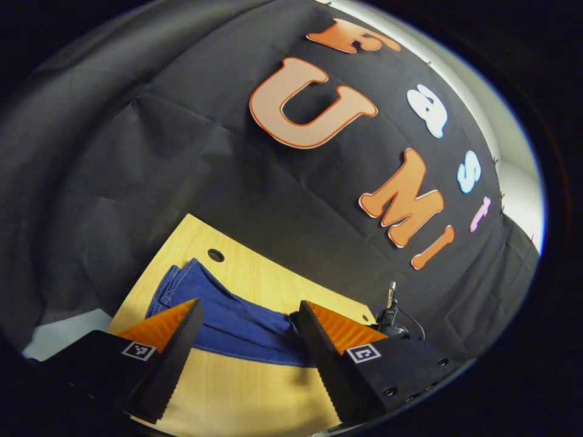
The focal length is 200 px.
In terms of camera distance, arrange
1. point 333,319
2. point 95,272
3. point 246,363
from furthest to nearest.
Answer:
point 95,272 → point 246,363 → point 333,319

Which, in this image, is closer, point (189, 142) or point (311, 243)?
point (189, 142)

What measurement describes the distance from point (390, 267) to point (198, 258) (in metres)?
0.917

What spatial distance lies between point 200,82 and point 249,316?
2.494ft

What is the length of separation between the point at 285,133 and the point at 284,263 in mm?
573

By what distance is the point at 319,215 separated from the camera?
0.706 meters

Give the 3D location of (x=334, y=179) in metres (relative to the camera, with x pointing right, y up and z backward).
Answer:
(0.149, 0.145, -0.641)

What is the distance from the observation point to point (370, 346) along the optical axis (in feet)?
0.244

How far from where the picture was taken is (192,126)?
1.590 ft

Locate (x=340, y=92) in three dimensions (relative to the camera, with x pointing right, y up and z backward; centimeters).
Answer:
(17.6, 44.1, -47.8)

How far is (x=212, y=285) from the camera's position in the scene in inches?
16.91

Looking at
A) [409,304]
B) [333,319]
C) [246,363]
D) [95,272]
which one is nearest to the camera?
[333,319]

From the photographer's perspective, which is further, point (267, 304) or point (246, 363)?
point (267, 304)

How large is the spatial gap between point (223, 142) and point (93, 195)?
0.489 m

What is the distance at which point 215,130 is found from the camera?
51.6 cm

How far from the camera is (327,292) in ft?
2.922

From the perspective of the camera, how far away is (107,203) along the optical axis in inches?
17.12

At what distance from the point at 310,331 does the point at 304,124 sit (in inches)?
23.23

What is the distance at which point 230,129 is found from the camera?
0.527 meters

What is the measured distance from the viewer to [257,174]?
0.613m

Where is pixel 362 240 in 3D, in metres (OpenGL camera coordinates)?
(0.301, -0.102, -0.788)

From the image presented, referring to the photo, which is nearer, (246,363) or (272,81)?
(246,363)

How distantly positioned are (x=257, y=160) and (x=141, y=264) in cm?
64.2
